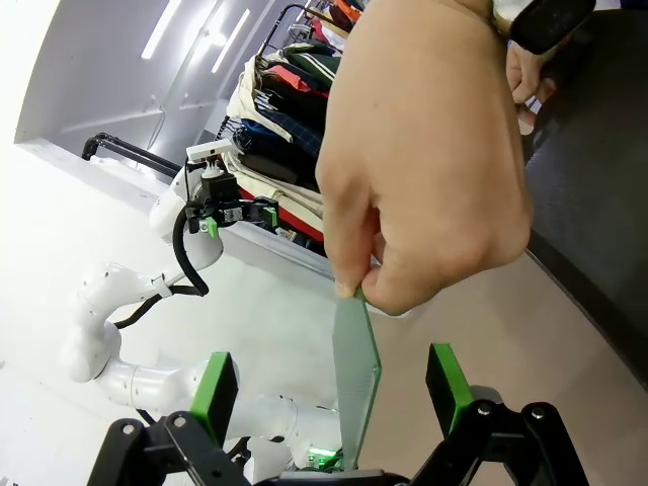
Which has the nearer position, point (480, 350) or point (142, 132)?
point (480, 350)

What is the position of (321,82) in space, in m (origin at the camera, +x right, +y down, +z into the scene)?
(-0.014, -0.748, 1.504)

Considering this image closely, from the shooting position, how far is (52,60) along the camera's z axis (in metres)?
1.406

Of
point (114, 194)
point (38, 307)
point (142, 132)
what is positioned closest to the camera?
point (114, 194)

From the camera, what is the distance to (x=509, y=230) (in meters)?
0.131

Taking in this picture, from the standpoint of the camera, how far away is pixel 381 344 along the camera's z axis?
0.648 metres

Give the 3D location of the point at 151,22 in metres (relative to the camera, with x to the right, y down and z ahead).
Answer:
(-1.389, -1.832, 2.286)

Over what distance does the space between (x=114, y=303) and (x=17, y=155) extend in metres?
1.634

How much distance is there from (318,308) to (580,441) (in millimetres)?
1764

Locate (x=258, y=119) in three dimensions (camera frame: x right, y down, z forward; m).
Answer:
(-0.313, -0.623, 1.641)

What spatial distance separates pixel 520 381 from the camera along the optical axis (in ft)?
1.086

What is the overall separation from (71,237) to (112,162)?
1.708 ft

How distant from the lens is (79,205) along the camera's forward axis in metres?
1.628

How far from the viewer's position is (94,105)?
219.0 cm

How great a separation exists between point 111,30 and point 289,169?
5.439 ft

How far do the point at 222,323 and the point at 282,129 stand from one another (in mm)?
1098

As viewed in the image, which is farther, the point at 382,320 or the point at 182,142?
the point at 182,142

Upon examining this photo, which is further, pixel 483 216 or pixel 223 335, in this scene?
pixel 223 335

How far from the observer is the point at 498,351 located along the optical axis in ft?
1.257

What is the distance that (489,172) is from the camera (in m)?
0.123

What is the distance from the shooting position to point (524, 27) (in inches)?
4.12

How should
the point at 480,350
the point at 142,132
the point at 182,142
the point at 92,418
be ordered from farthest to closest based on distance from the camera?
the point at 182,142 > the point at 142,132 > the point at 92,418 > the point at 480,350

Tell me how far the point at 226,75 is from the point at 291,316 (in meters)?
5.144
